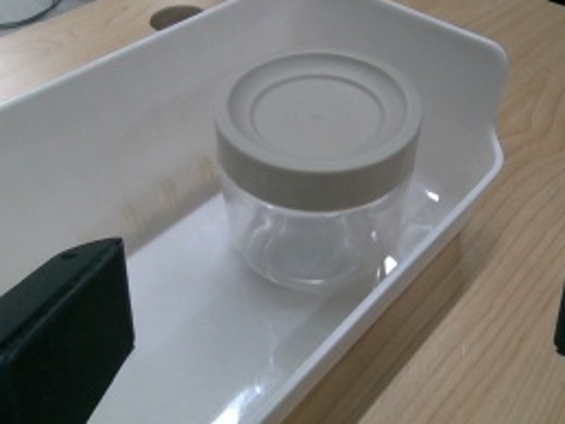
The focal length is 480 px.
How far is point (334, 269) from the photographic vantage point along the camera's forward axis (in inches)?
7.92

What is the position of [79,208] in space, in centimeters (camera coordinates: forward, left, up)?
(22.5, 9.5, 0.1)

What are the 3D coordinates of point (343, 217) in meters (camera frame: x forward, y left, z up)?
(0.171, -0.022, -0.002)

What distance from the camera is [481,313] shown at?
8.65 inches

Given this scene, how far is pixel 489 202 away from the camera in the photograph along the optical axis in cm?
26.6

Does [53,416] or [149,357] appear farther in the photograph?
[149,357]

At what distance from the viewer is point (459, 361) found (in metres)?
0.20

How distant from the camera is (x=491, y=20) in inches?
15.94

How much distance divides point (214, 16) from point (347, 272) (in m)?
0.14

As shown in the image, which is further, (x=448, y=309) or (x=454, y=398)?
(x=448, y=309)

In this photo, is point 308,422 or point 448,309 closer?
point 308,422

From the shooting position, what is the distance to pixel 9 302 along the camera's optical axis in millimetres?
70

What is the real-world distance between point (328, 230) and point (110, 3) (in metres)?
0.38

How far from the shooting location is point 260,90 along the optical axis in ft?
0.64

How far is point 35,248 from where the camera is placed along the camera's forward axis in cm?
21.8

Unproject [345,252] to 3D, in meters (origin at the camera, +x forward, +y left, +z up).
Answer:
(0.193, -0.026, -0.017)

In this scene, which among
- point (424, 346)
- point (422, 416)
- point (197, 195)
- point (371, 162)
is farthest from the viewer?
point (197, 195)

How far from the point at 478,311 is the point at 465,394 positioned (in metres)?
0.04

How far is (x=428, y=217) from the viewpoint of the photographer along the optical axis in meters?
0.26

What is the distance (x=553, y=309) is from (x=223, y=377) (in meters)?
0.16

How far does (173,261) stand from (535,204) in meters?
0.20

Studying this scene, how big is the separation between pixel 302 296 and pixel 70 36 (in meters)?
0.32

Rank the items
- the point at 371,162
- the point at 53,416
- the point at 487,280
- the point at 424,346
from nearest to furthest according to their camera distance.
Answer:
1. the point at 53,416
2. the point at 371,162
3. the point at 424,346
4. the point at 487,280
